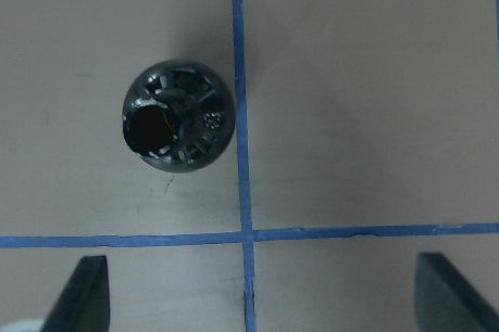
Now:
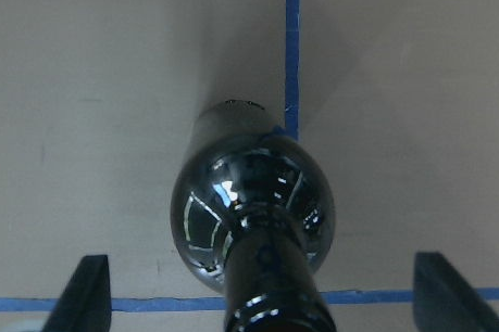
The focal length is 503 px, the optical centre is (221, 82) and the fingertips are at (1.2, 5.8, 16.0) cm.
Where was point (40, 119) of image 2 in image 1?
[45, 91]
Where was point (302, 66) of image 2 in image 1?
[247, 45]
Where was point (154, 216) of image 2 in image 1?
[134, 167]
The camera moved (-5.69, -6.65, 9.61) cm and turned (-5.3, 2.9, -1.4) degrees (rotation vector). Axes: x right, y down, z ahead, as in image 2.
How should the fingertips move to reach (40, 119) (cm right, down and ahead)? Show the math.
In image 1: (45, 91)
Lens distortion: small
With the camera's turn undone = (45, 91) rotated by (5.3, -2.9, 1.4) degrees = (16, 39)
Shift in y = 39 − 119 = -80 px
Pixels from centre = 39 − 82 = -43 px
Depth = (focal length × move down − pixels from centre × move ahead) ÷ shift = (503 × (-6.65) − (-43) × 9.61) ÷ (-80) = (-3344.95 − (-413.23)) ÷ (-80) = -2931.72 ÷ (-80) = 36.6 cm
Right of the camera = (x − centre x) × depth ÷ focal length = (40 − 221) × 36.6 ÷ 503 = -13.2 cm
Down from the camera = (y − centre y) × depth ÷ focal length = (119 − 82) × 36.6 ÷ 503 = 2.7 cm
From the fingertips = (right, down, depth) − fingertips = (-13.2, 2.7, 36.6) − (1.2, 5.8, 16.0) = (-14.4, -3.1, 20.6) cm
Would closing now pinch that exact spot? no
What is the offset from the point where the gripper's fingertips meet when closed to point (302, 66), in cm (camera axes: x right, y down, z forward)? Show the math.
In image 1: (247, 45)
Lens distortion: small
With the camera's turn undone = (247, 45) rotated by (5.3, -2.9, 1.4) degrees = (223, -2)
Shift in x = 223 − 302 = -79 px
Pixels from centre = 223 − 221 = 2 px
Depth = (focal length × move right − pixels from centre × move ahead) ÷ shift = (503 × (-5.69) − 2 × 9.61) ÷ (-79) = (-2862.07 − 19.22) ÷ (-79) = -2881.29 ÷ (-79) = 36.5 cm
Right of the camera = (x − centre x) × depth ÷ focal length = (302 − 221) × 36.5 ÷ 503 = 5.9 cm
Down from the camera = (y − centre y) × depth ÷ focal length = (66 − 82) × 36.5 ÷ 503 = -1.2 cm
From the fingertips = (right, down, depth) − fingertips = (5.9, -1.2, 36.5) − (1.2, 5.8, 16.0) = (4.7, -7.0, 20.5) cm
Would closing now pinch that exact spot? no
